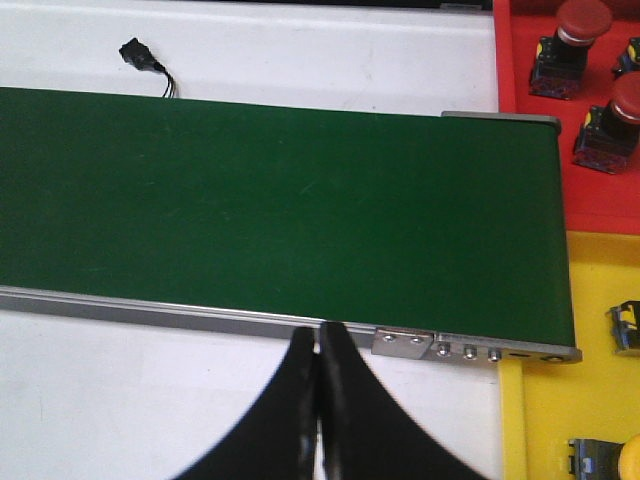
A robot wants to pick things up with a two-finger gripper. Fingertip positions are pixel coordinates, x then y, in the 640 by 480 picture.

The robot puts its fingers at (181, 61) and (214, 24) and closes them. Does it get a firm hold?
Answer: No

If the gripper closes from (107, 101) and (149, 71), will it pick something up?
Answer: No

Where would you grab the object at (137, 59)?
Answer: [[116, 83], [166, 38]]

